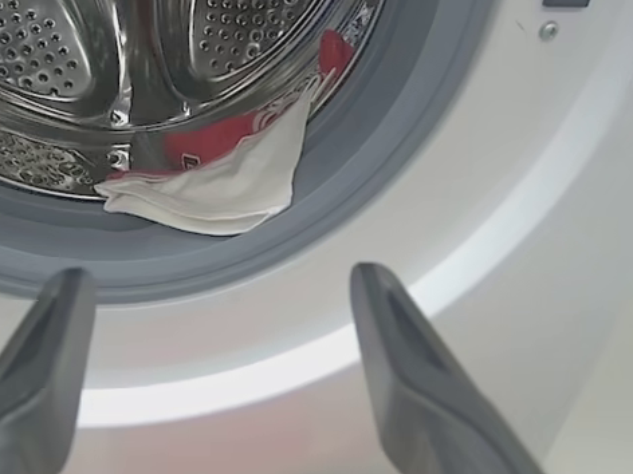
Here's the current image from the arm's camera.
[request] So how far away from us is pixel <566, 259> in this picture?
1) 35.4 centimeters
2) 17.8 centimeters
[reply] 1) 35.4 centimeters
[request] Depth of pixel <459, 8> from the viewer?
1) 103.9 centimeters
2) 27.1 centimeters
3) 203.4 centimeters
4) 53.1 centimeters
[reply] 2) 27.1 centimeters
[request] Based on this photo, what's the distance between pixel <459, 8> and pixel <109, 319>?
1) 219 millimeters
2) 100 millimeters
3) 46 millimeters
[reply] 1) 219 millimeters
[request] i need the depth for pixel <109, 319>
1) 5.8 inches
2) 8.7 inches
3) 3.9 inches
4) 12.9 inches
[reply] 4) 12.9 inches
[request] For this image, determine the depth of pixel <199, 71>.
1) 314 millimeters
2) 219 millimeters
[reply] 1) 314 millimeters
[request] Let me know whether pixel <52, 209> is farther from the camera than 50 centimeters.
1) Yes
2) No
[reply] 2) No
